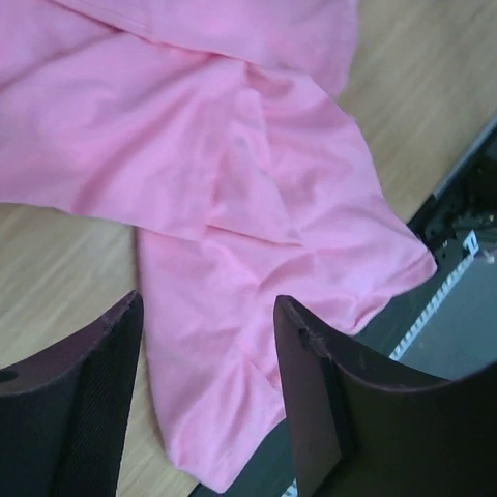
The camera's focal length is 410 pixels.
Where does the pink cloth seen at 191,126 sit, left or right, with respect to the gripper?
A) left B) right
A
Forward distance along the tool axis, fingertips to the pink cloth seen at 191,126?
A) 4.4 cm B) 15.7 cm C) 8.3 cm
B
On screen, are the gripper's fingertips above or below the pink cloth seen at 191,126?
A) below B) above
A
